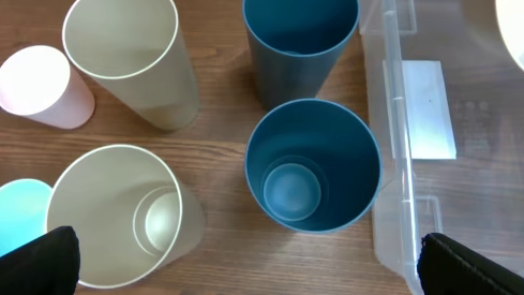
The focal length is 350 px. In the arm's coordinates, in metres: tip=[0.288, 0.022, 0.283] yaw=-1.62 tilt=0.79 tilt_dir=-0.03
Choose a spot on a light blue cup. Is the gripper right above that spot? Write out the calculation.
Light blue cup: pixel (11, 218)
Going straight down, the gripper lands at: (256, 243)
Offset right in the image ≈ -0.238 m
Offset up in the image ≈ 0.020 m
Image right, in the arm's axes = (cos(yaw), sin(yaw)) = (cos(-1.62), sin(-1.62)) = (-0.049, -0.999)
Image up, in the arm's axes = (-sin(yaw), cos(yaw)) = (0.999, -0.049)
Move = offset right · image right + offset up · image up = -0.238 · (-0.049, -0.999) + 0.020 · (0.999, -0.049) = (0.032, 0.237) m
Target = tip + move = (0.288, 0.022) + (0.032, 0.237) = (0.320, 0.259) m
Length of the move = √(0.032² + 0.237²) = 0.239 m
Lined up (within 0.02 m)? 0.239 ≥ 0.02, so no
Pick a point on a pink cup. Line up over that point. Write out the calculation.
Pink cup: pixel (42, 92)
Going straight down, the gripper lands at: (256, 243)
Offset right in the image ≈ -0.225 m
Offset up in the image ≈ 0.147 m
Image right, in the arm's axes = (cos(yaw), sin(yaw)) = (cos(-1.62), sin(-1.62)) = (-0.049, -0.999)
Image up, in the arm's axes = (-sin(yaw), cos(yaw)) = (0.999, -0.049)
Move = offset right · image right + offset up · image up = -0.225 · (-0.049, -0.999) + 0.147 · (0.999, -0.049) = (0.158, 0.218) m
Target = tip + move = (0.288, 0.022) + (0.158, 0.218) = (0.446, 0.240) m
Length of the move = √(0.158² + 0.218²) = 0.269 m
Lined up to begin with (within 0.02 m)? 0.269 ≥ 0.02, so no
